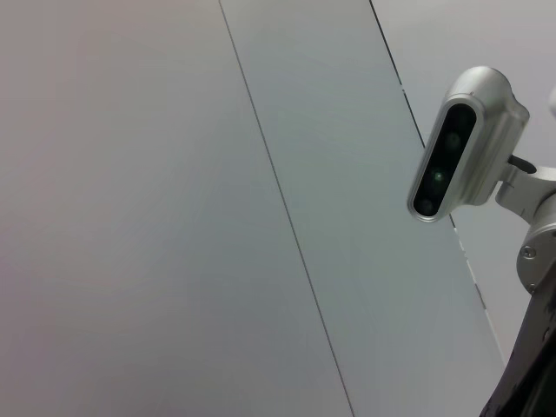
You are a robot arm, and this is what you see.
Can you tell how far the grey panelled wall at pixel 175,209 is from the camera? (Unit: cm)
49.0 centimeters.

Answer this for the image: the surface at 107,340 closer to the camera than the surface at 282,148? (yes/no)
Yes.

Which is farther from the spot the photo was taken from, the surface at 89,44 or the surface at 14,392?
The surface at 89,44.

